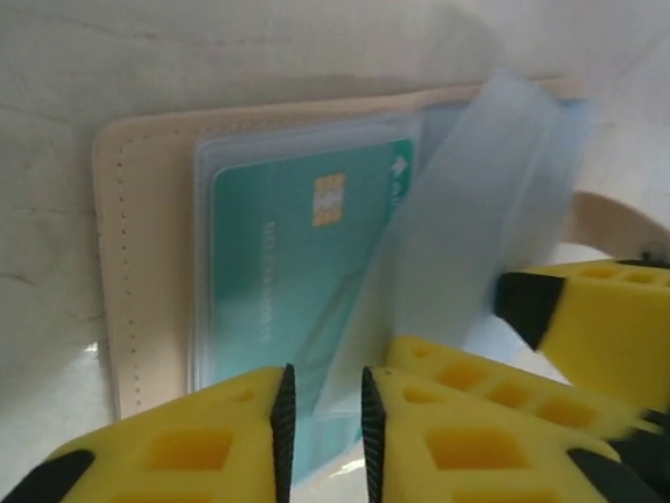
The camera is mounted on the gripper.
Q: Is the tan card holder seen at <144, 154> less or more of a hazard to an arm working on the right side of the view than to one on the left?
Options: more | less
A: less
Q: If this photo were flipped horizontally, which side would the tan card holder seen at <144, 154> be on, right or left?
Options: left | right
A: right
